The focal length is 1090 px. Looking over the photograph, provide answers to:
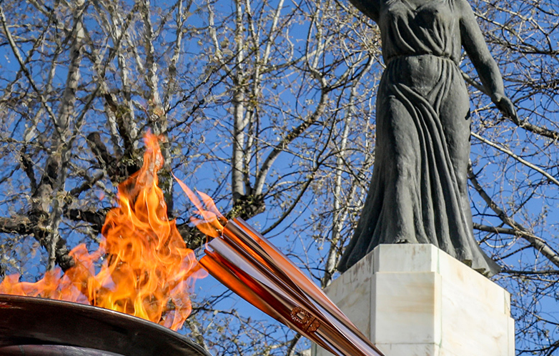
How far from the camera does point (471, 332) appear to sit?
5871 mm

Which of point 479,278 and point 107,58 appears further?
point 107,58

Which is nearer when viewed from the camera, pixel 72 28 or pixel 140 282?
pixel 140 282

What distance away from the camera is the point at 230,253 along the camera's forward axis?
2.65 m

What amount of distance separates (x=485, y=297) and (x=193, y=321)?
570cm

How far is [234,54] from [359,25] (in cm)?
184

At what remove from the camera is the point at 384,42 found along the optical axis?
6.99m

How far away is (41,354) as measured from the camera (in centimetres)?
243

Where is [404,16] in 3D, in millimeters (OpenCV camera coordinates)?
(778, -1006, 6884)

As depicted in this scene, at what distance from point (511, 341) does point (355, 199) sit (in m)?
6.72

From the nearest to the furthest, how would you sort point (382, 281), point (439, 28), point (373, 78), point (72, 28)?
point (382, 281) → point (439, 28) → point (72, 28) → point (373, 78)

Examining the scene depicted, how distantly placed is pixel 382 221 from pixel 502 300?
814 mm

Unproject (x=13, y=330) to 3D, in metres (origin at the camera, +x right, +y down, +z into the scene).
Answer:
(-0.60, 0.34, 2.40)

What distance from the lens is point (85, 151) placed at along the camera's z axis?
436 inches

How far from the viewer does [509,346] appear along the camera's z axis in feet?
20.2

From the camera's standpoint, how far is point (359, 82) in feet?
43.3

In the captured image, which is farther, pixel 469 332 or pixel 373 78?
pixel 373 78

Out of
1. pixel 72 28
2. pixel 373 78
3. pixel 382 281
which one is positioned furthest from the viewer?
pixel 373 78

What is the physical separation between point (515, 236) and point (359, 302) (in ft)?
23.2

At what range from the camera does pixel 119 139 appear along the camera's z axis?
11847 millimetres

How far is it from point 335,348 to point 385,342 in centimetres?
273

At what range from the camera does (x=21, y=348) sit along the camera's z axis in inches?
94.9

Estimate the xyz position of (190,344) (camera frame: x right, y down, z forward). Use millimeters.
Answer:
(-218, 409, 2646)
